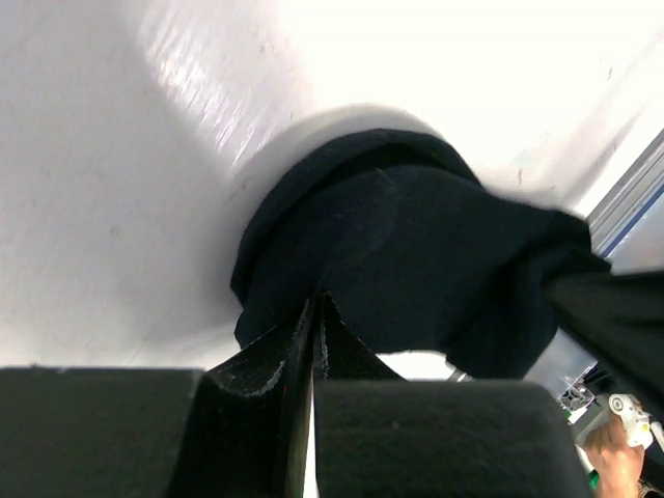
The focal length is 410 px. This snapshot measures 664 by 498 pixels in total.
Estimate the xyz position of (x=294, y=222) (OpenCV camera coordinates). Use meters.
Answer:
(-0.011, -0.009, 0.120)

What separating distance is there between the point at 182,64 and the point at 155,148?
0.019 m

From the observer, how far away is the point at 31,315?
0.096 m

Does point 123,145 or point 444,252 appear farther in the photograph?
point 444,252

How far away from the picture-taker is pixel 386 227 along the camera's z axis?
5.57 inches

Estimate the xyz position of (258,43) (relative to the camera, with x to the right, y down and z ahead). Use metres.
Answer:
(-0.016, -0.046, 0.089)

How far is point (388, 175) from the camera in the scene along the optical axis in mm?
129

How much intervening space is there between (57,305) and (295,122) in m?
0.074

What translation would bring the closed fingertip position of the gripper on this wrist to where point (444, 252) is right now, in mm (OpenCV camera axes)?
(55, -17, 25)

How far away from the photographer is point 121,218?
0.310 ft

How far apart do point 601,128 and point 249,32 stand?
0.196 meters

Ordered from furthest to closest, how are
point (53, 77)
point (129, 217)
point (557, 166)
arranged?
point (557, 166), point (129, 217), point (53, 77)

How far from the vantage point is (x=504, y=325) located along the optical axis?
20.3 cm

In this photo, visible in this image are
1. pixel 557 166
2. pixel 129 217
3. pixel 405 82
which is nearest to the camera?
pixel 129 217

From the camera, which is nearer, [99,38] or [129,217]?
[99,38]

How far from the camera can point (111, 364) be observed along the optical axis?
4.64 inches

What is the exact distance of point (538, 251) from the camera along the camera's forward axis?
208 mm

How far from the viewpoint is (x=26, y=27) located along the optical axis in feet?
0.220

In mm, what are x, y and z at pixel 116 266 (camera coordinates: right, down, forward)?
(-53, 4, 101)

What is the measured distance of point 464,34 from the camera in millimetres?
120

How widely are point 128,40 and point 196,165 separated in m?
0.030

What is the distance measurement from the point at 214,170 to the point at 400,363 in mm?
176

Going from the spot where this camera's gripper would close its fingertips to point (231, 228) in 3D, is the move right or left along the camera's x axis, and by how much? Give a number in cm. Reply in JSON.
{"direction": "left", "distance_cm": 2.2}

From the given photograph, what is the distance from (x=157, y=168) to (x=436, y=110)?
8.8 centimetres

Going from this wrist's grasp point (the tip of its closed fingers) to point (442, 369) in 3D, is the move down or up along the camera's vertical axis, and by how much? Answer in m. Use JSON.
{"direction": "down", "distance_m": 0.065}

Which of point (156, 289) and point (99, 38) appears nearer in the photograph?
point (99, 38)

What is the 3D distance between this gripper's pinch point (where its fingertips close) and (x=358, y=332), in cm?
3.1
